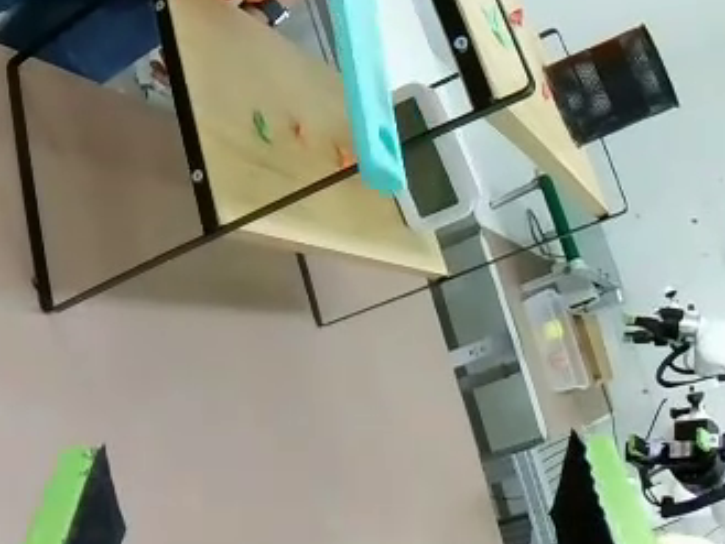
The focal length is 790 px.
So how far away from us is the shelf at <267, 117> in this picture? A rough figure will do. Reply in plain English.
It's about 57 centimetres away.

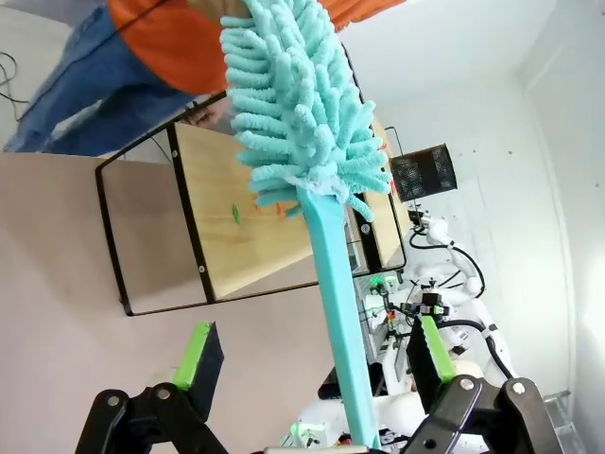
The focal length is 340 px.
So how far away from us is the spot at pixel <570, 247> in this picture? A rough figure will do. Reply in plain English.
It's about 298 centimetres away.

